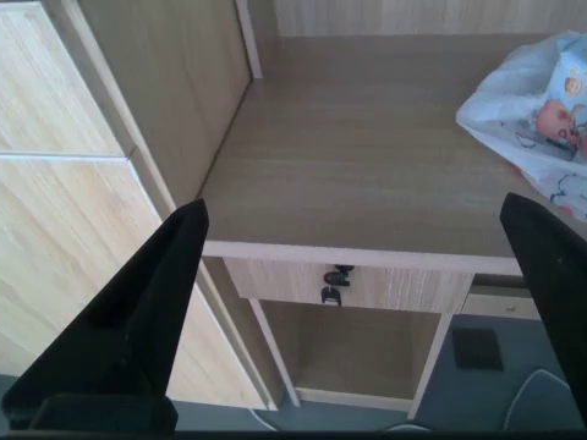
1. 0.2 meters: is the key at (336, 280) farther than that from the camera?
yes
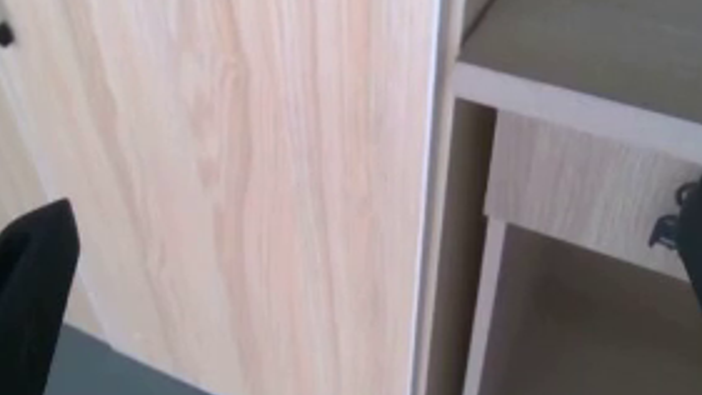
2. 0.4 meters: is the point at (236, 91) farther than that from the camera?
yes
